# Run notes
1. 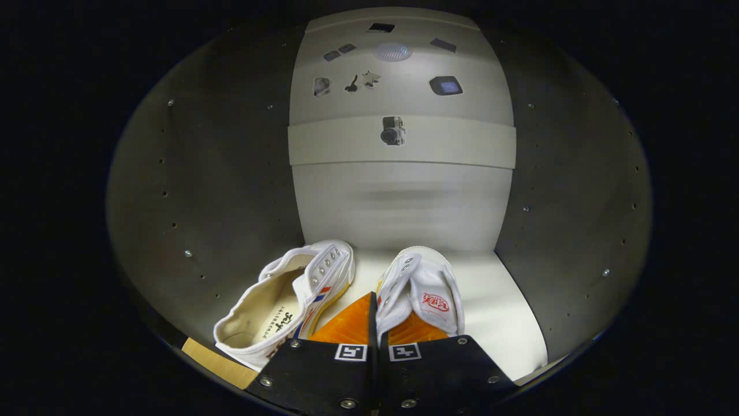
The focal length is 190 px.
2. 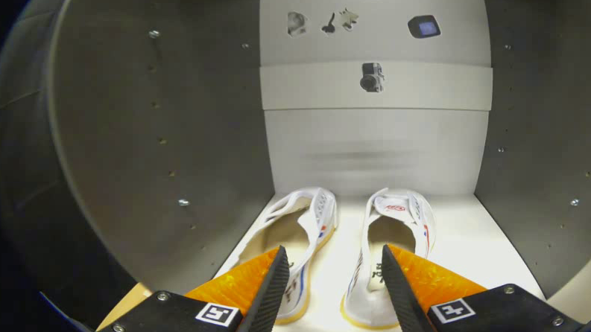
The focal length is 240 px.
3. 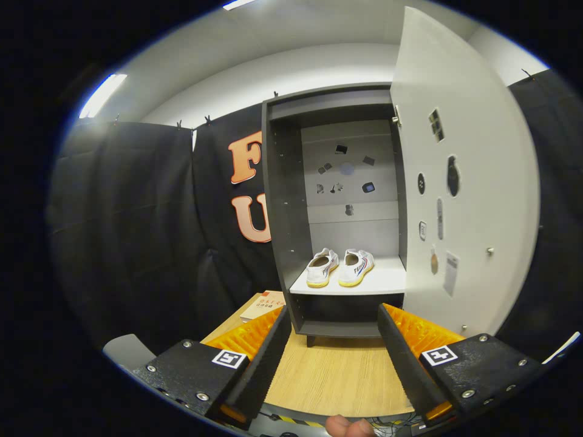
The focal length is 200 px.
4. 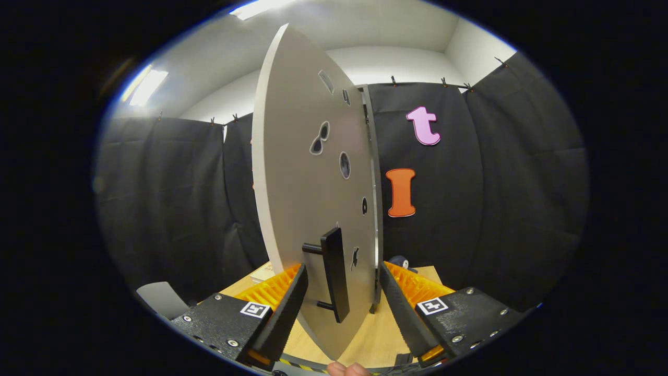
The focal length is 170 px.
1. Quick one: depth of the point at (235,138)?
approximately 108.0 centimeters
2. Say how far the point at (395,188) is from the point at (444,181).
approximately 28.7 centimeters
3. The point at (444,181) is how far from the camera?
approximately 80.8 centimeters
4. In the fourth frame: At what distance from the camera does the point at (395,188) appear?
approximately 88.8 centimeters
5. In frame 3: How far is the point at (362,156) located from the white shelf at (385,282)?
approximately 50.8 centimeters
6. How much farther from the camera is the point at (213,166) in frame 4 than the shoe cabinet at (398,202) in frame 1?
76.8 centimeters
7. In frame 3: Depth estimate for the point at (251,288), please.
approximately 111.3 centimeters
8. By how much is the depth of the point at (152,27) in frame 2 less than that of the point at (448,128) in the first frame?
7.3 centimeters
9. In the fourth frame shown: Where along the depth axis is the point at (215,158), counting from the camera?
approximately 104.5 centimeters
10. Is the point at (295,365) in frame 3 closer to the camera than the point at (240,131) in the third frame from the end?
no
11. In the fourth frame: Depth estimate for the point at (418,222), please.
approximately 86.6 centimeters
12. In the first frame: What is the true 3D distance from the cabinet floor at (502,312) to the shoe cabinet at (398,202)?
approximately 21.4 centimeters
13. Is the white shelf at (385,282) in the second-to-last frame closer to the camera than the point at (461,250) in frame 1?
no
